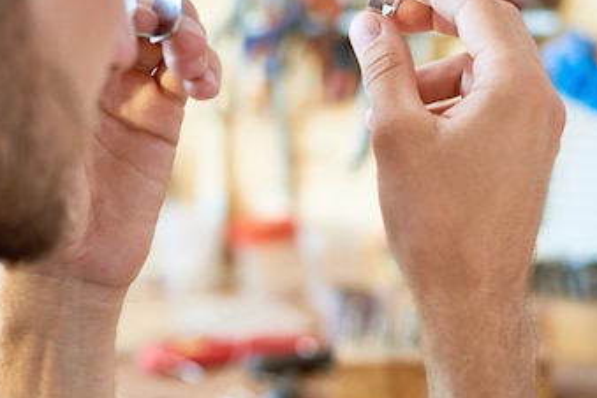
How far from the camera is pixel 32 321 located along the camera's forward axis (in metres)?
1.03

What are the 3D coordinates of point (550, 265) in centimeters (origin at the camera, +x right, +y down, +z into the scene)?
(35, 9, 195)

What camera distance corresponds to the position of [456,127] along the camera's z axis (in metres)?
0.90

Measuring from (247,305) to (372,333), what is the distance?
0.49 m

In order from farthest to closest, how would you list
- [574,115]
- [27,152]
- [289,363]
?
[574,115]
[289,363]
[27,152]

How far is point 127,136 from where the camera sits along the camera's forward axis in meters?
1.05

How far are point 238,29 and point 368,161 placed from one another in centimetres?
32

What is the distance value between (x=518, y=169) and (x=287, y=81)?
150 cm

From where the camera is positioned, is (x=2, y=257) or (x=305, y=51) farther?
(x=305, y=51)

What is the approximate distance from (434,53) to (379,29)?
125 cm

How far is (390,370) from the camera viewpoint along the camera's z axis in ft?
5.26

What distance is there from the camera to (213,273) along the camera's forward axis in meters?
2.38

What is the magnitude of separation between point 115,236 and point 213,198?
144 cm

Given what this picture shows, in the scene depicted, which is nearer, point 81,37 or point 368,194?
point 81,37

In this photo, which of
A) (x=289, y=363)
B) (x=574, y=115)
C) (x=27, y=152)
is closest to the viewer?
(x=27, y=152)

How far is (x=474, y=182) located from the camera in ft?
2.97

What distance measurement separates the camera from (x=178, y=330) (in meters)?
2.06

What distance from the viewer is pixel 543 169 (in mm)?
933

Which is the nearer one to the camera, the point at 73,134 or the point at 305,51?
the point at 73,134

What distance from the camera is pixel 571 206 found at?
84.1 inches

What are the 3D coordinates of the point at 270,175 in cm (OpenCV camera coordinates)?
(-5, -4, 248)

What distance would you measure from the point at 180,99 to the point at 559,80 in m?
1.12

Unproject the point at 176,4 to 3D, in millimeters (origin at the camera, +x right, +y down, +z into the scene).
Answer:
(-82, -132, 942)
